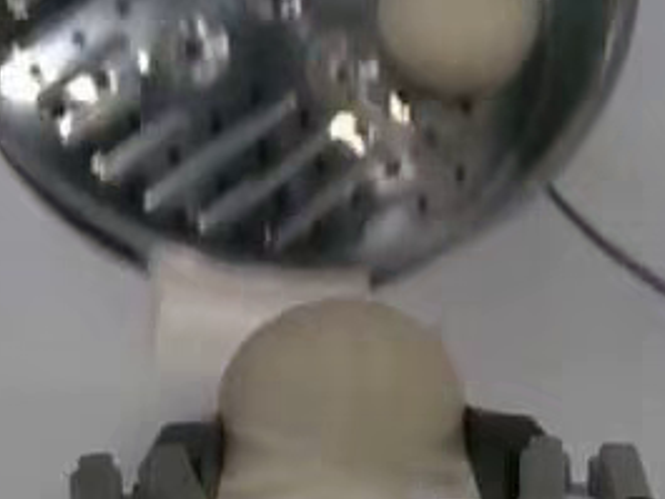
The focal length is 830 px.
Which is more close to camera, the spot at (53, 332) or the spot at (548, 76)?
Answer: spot at (548, 76)
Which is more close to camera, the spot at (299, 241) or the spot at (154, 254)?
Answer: spot at (154, 254)
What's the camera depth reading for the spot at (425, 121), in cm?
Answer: 39.9
